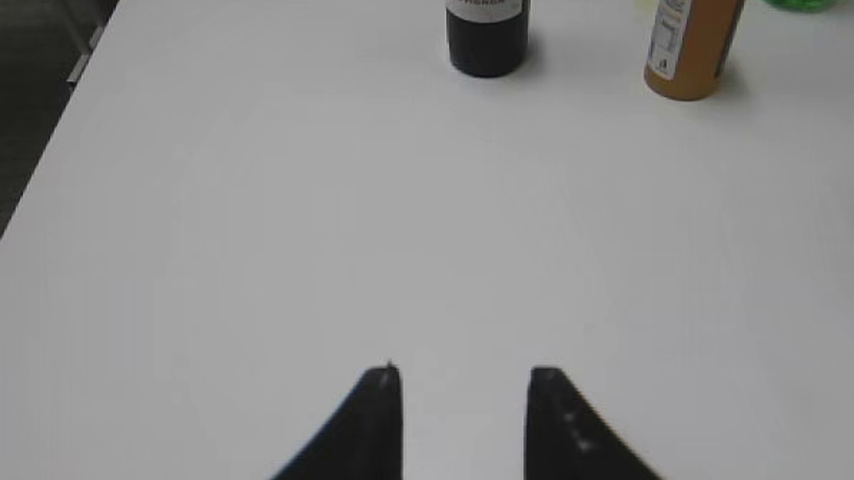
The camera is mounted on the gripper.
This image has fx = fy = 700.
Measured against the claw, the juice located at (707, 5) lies right.
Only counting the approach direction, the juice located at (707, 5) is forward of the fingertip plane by 0.36 m.
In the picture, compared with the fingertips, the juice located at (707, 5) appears higher.
